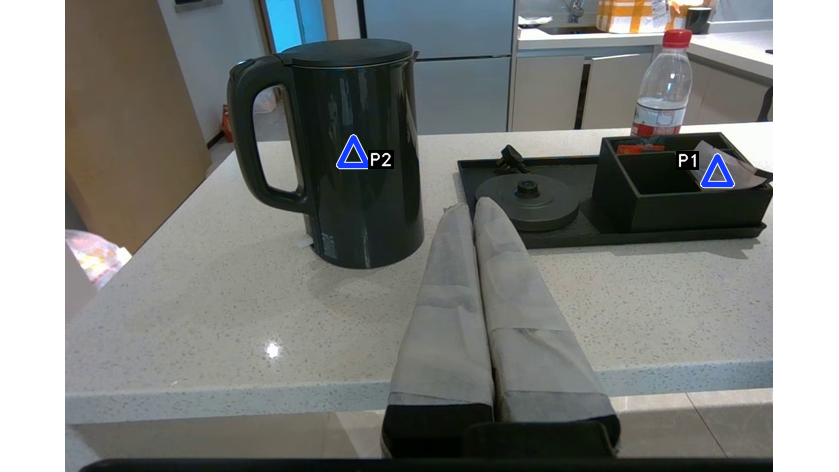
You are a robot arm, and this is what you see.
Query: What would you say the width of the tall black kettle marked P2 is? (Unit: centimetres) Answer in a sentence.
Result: Measured across, the tall black kettle marked P2 comes to 18.0 cm.
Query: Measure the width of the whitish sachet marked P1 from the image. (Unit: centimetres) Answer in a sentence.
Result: The span of the whitish sachet marked P1 from edge to edge is 4.2 cm.
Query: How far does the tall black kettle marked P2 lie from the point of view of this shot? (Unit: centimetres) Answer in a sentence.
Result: From the lens, the tall black kettle marked P2 is about 41.8 cm away.
